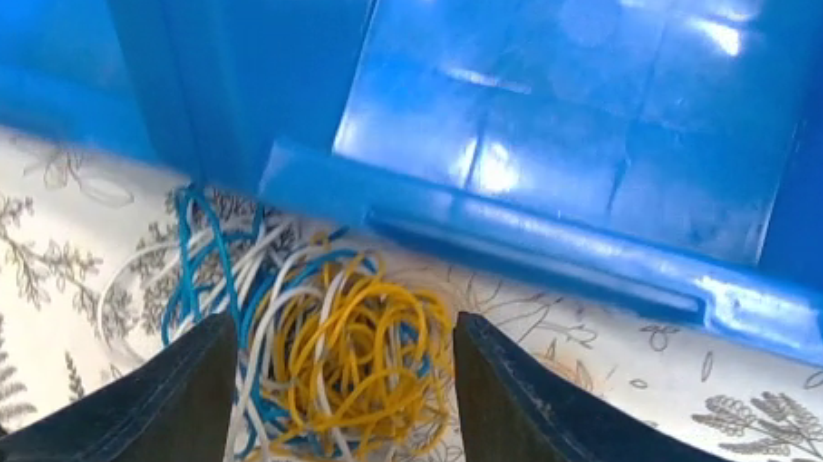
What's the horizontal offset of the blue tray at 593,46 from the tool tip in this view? 72 millimeters to the right
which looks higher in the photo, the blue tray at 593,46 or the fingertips the blue tray at 593,46
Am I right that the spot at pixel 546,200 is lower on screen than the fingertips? no
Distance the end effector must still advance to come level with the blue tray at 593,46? about 95 millimeters
